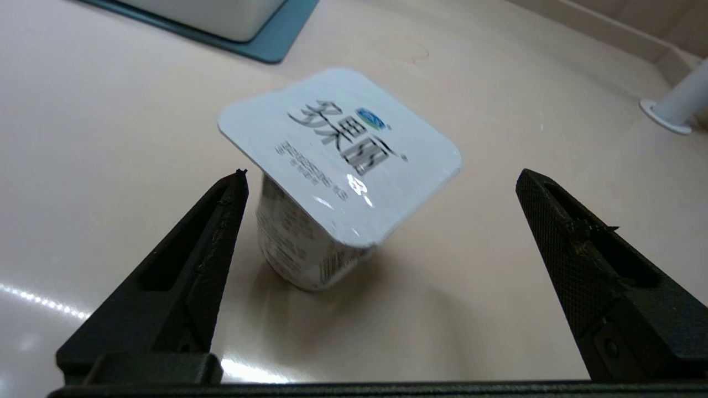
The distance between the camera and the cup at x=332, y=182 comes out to 96 mm.
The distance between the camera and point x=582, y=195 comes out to 236 mm.
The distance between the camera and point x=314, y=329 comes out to 129 mm.
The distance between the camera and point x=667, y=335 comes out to 66 mm.
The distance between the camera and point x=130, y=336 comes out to 63 mm.
